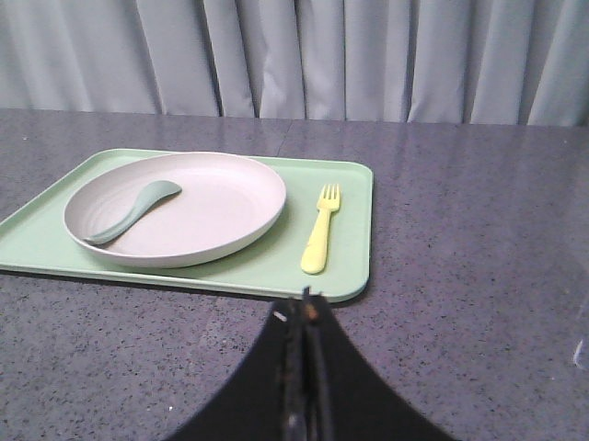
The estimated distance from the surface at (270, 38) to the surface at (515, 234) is 48 centimetres.
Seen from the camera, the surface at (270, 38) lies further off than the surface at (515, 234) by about 27 centimetres.
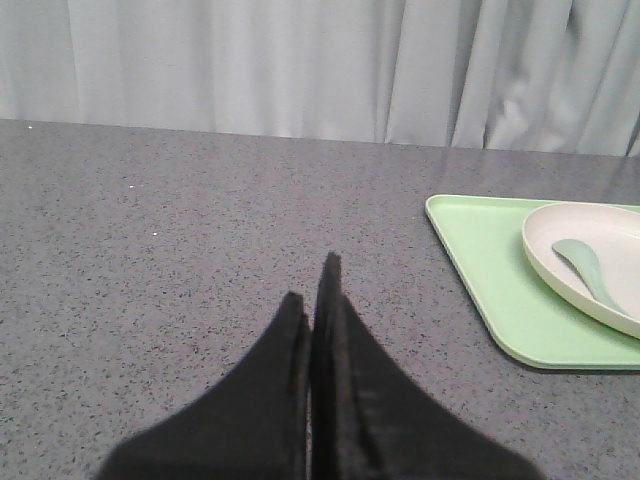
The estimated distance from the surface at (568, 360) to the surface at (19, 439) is 38 centimetres.
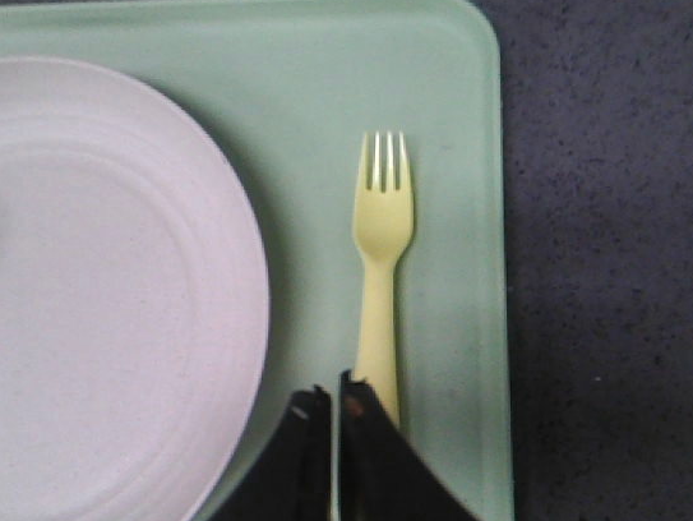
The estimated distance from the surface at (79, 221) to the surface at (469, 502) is 20 centimetres.
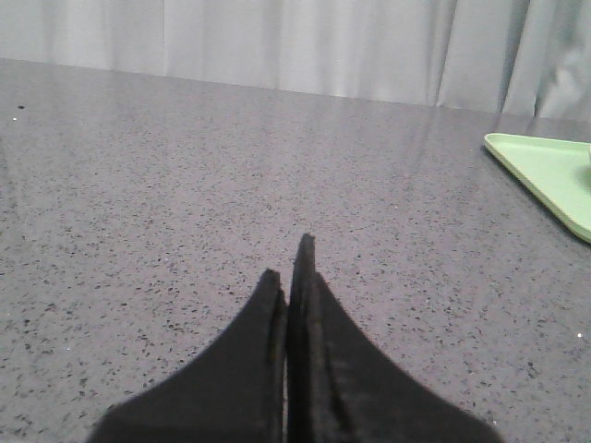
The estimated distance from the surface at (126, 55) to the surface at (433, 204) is 56 centimetres.
